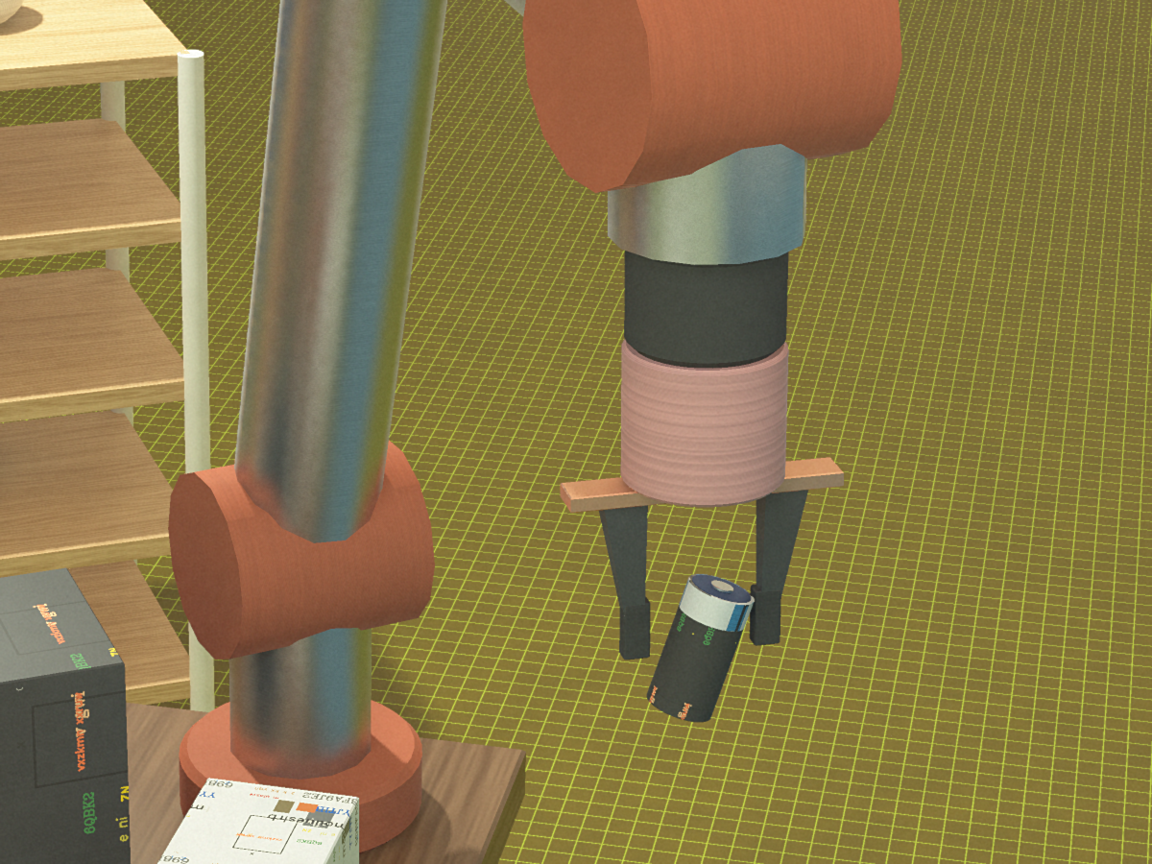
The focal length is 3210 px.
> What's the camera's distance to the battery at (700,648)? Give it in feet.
3.9 ft.
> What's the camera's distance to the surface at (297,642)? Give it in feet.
5.0 ft.
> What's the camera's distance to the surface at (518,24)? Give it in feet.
16.9 ft.
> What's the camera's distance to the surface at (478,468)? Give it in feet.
11.8 ft.
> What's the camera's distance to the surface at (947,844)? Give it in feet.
9.5 ft.
